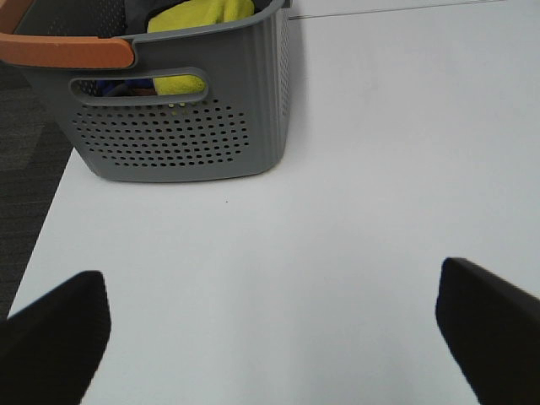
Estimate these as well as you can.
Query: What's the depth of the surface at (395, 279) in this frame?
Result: ~37.5 centimetres
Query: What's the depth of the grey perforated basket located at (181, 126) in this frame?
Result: ~39.5 centimetres
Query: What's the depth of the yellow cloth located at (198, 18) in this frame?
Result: ~47.6 centimetres
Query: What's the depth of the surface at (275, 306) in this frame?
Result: ~36.7 centimetres
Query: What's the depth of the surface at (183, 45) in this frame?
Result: ~32.6 centimetres
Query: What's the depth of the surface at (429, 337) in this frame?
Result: ~34.1 centimetres
